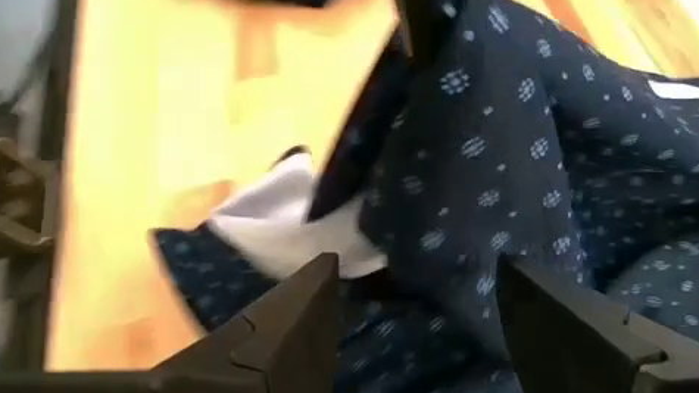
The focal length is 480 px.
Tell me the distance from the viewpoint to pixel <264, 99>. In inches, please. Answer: 11.7in.
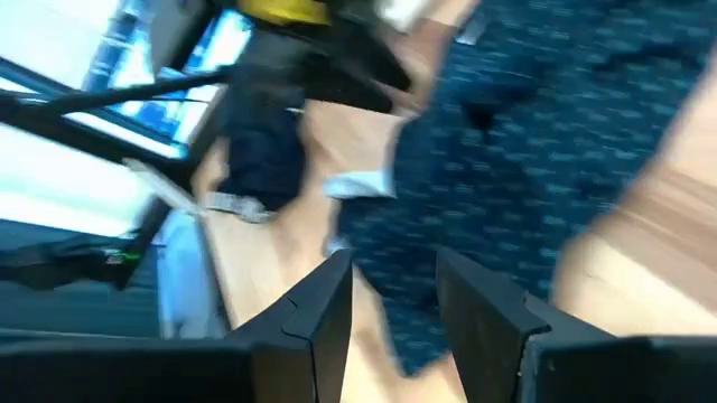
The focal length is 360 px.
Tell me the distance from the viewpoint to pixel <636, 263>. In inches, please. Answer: 7.6in.
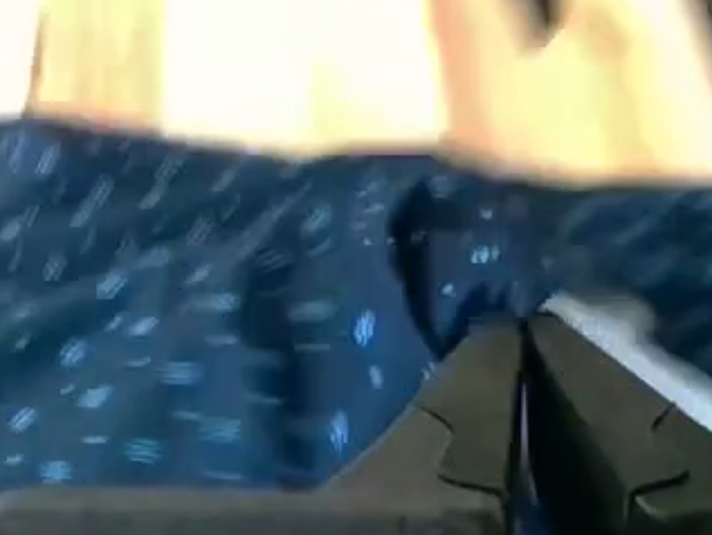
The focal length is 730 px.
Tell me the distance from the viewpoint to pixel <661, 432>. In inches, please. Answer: 2.6in.
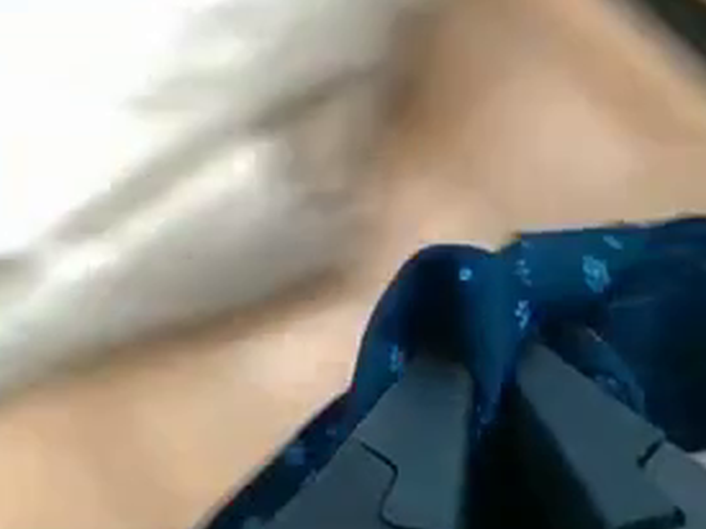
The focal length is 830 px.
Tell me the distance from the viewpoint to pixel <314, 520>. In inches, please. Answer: 2.4in.
